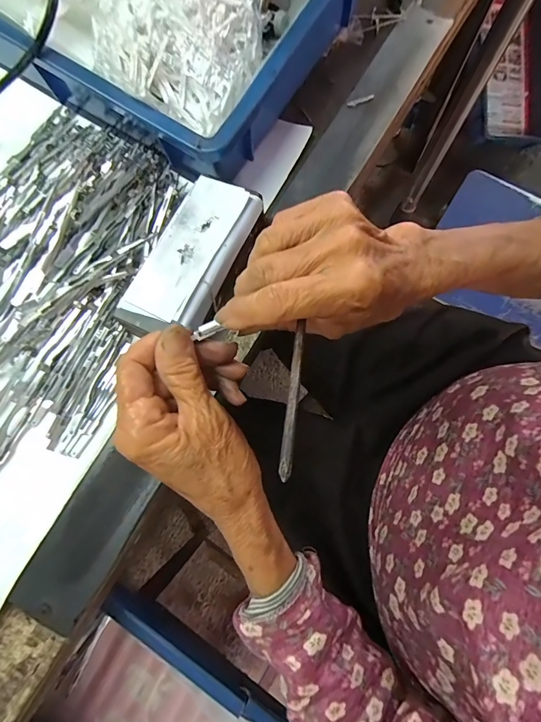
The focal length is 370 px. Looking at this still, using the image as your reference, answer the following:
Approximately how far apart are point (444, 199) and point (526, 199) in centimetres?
22.9

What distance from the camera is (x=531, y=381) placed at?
27.3 centimetres

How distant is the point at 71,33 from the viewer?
0.373 meters

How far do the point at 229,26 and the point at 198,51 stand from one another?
0.035 m

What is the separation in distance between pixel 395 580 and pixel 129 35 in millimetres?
502

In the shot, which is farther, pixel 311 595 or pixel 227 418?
pixel 311 595

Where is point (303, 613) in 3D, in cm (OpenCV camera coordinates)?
(1.9, 14.2, 20.8)

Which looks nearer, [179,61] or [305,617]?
[305,617]

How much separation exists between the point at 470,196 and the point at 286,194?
0.886 metres

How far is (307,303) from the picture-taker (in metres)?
0.172

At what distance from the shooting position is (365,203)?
45.37 inches

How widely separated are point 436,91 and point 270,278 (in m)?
1.105

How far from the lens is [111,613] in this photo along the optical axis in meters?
0.361

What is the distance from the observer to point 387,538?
0.964 ft

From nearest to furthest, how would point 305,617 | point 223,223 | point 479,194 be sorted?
point 305,617 < point 223,223 < point 479,194

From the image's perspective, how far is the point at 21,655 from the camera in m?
0.268

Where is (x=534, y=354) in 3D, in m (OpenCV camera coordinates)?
(0.267, -0.007, 0.374)

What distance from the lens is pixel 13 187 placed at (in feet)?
1.168

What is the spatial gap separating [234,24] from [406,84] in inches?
7.20

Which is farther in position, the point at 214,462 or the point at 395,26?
the point at 395,26

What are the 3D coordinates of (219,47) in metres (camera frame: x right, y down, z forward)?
(-0.045, -0.277, 0.327)

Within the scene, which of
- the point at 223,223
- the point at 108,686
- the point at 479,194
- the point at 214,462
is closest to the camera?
the point at 214,462

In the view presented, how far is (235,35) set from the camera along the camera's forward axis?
12.98 inches
